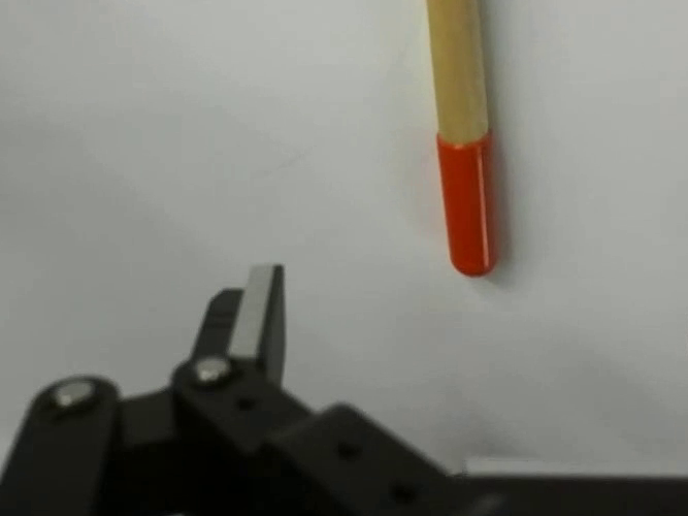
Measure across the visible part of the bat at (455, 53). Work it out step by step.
True size ≈ 1.4 cm
Endpoints: (430, 55), (482, 51)
Apparent size = √((482 − 430)² + (55 − 51)²) = 52 px
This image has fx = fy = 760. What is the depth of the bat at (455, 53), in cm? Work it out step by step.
Depth = focal length × true size / apparent size = 760 × 1.4 / 52 = 20.5 cm
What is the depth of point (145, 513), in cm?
11.3
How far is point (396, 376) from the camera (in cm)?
27.7
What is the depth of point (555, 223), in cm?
23.6
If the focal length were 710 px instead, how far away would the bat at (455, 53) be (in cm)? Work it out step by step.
Depth = focal length × true size / apparent size = 710 × 1.4 / 52 = 19.1 cm
